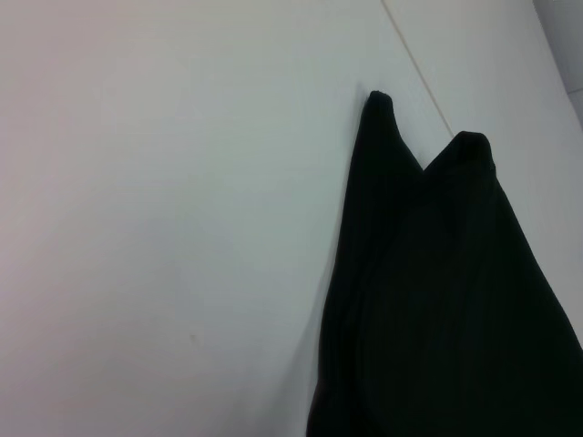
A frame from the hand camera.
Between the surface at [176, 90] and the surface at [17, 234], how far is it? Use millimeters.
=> Around 72 millimeters, point to point.
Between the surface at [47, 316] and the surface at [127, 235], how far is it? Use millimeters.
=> Around 31 millimeters, point to point.
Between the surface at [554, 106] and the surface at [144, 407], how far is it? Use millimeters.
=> Around 802 millimeters, point to point.
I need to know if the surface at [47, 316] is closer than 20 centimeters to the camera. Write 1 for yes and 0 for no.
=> 1
